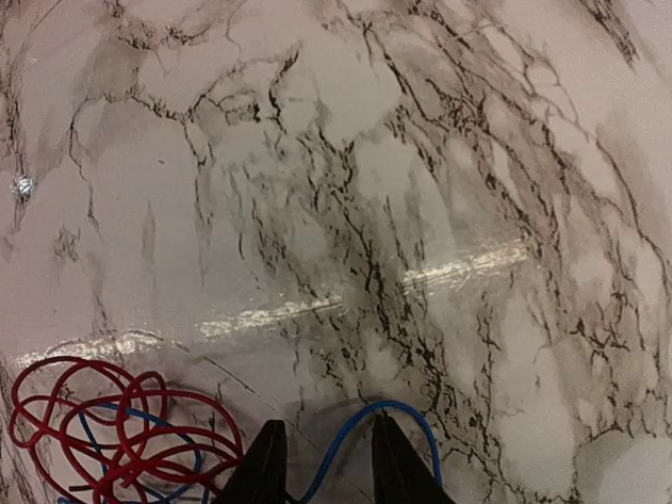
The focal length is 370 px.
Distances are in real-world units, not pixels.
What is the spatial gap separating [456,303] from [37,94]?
203mm

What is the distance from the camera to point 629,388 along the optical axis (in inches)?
3.63

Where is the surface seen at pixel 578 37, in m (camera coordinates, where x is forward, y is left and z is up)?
(0.104, -0.095, 0.083)

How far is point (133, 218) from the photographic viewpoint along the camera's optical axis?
4.45 inches

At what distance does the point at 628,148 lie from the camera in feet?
0.33

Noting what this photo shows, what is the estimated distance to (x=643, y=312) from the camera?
0.09 meters

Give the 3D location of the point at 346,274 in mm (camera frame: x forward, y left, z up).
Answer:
(105, -3, -6)

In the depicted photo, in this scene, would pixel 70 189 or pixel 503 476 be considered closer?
pixel 503 476

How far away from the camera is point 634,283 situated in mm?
95

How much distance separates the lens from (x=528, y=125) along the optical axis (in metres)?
0.10

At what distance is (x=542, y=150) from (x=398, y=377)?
8.4 centimetres

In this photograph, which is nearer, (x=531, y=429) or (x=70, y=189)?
(x=531, y=429)

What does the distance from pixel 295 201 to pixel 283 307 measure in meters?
0.03

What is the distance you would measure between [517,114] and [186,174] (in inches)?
4.33

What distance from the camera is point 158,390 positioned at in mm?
101

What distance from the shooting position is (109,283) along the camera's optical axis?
11.2cm

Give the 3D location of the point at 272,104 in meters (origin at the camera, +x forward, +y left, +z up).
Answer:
(0.112, 0.021, 0.048)

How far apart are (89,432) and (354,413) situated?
0.10 meters

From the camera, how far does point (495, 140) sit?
0.10 metres

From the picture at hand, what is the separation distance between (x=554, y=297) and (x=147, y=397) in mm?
135
